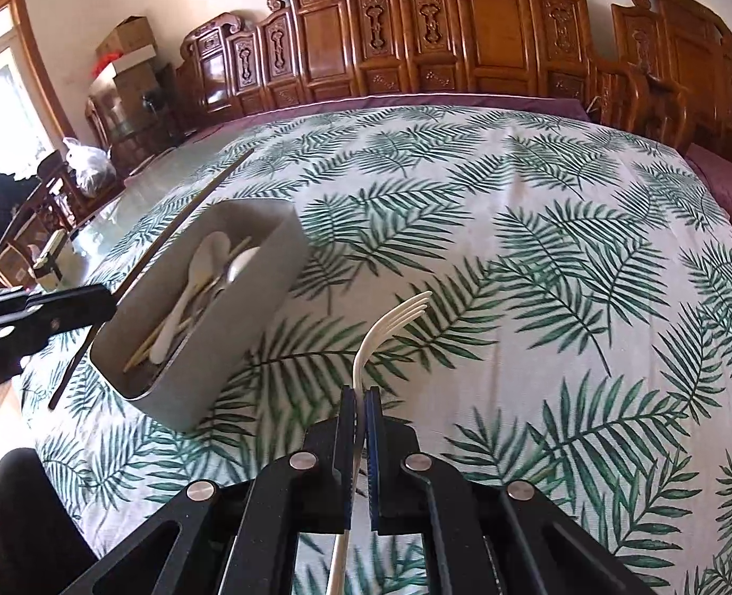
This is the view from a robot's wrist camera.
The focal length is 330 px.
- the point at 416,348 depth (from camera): 21.1 centimeters
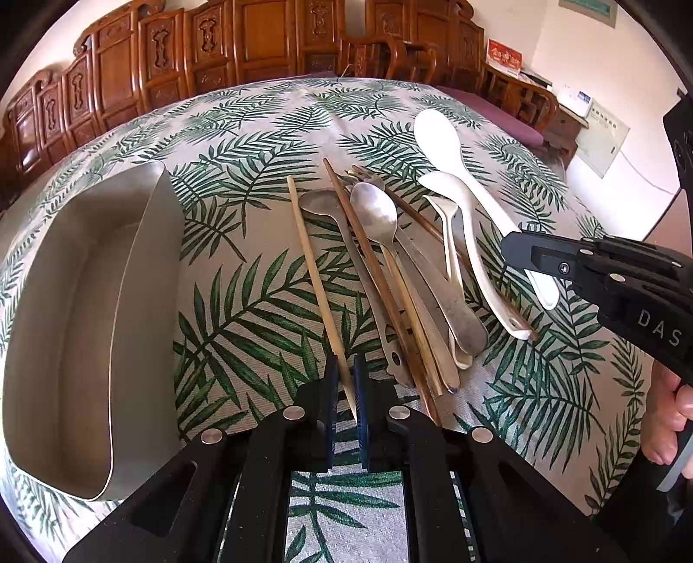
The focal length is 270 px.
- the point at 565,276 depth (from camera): 9.1 centimeters
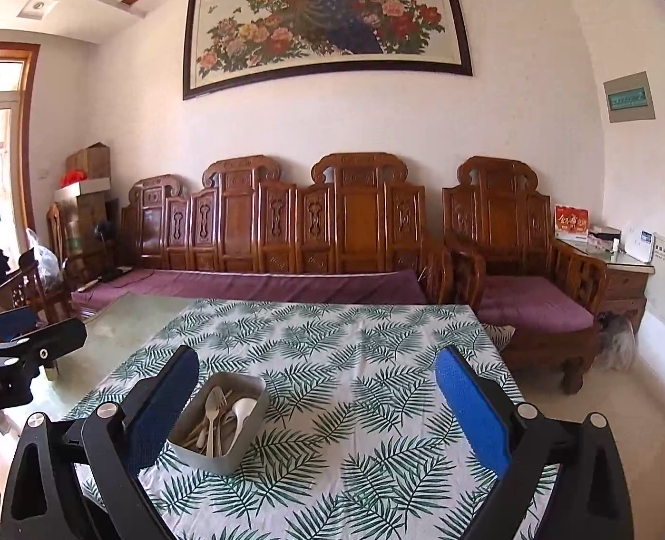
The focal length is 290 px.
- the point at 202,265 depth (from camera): 170.0 centimeters
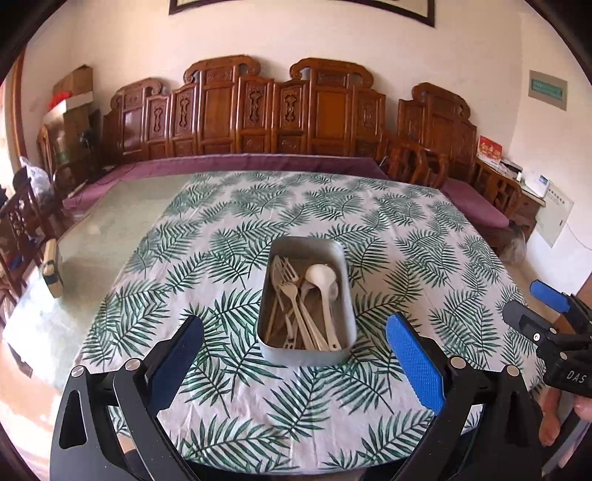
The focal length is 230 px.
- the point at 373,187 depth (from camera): 71.8 centimeters
